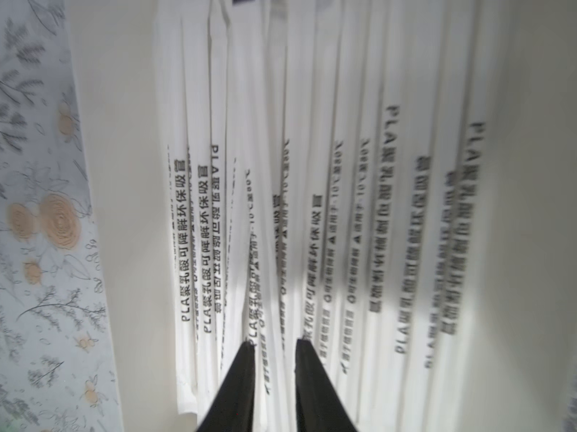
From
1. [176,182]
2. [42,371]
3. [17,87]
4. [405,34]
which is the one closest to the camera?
[405,34]

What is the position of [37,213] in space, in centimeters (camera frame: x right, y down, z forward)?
(-18.8, -0.2, 17.0)

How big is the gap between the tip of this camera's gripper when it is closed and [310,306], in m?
0.040

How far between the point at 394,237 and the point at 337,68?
7.7cm

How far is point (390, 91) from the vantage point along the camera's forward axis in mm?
109

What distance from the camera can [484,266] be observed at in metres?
0.115

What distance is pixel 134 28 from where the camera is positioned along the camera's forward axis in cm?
11.5

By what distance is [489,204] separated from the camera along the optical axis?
11.0 cm

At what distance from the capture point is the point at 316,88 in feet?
0.374

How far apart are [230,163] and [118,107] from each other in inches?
2.29

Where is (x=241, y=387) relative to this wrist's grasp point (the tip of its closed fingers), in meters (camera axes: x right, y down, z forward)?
(-0.009, -0.005, -0.027)

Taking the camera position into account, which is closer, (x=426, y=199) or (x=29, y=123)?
(x=426, y=199)

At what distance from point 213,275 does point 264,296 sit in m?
0.032

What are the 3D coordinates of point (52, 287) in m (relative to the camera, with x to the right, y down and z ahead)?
(-0.186, 0.052, 0.180)

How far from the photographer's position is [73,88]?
146 mm

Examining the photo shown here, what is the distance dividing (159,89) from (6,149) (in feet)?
0.467

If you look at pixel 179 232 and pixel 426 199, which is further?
pixel 179 232

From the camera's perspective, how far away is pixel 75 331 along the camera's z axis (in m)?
0.183

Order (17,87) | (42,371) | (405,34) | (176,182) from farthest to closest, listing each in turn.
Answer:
(42,371), (17,87), (176,182), (405,34)

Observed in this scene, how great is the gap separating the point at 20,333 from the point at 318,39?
1.022 feet

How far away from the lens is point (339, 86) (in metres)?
0.112

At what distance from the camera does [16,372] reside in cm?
20.8

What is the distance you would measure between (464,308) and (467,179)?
2.24 inches

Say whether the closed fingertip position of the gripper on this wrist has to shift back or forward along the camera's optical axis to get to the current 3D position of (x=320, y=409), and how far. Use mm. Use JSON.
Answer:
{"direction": "back", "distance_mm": 33}

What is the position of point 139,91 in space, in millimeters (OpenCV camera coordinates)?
(-77, -60, 120)

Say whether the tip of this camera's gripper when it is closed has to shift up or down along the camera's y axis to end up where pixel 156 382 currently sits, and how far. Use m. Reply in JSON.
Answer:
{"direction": "down", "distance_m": 0.044}

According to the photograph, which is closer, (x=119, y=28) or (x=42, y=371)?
(x=119, y=28)
